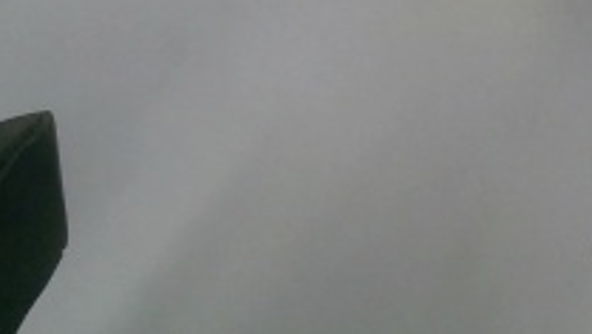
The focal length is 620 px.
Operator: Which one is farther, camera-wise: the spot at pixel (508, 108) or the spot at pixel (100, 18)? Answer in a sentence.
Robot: Comparing how far the spot at pixel (508, 108) and the spot at pixel (100, 18) are from the camera, the farther is the spot at pixel (508, 108).
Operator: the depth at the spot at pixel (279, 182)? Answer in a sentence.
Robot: The distance from the camera to the spot at pixel (279, 182) comes out to 21.7 cm.
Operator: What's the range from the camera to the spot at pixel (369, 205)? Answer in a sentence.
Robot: The camera depth at the spot at pixel (369, 205) is 22.6 cm.
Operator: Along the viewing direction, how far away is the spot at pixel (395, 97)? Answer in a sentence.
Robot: The z-distance from the camera to the spot at pixel (395, 97) is 24.1 cm.
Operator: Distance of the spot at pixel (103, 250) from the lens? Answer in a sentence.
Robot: From the lens, the spot at pixel (103, 250) is about 19.4 cm away.
